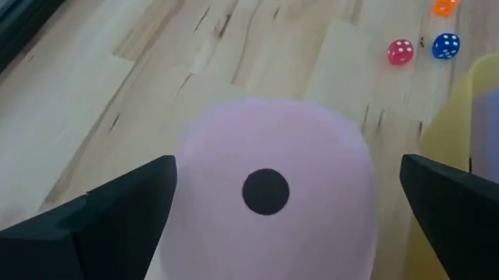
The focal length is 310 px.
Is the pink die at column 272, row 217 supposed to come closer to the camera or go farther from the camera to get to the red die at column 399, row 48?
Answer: Farther.
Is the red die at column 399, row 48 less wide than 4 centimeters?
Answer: Yes.
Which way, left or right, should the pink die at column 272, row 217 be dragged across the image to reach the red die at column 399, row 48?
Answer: Right.
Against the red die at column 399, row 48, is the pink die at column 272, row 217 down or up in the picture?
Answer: Down.
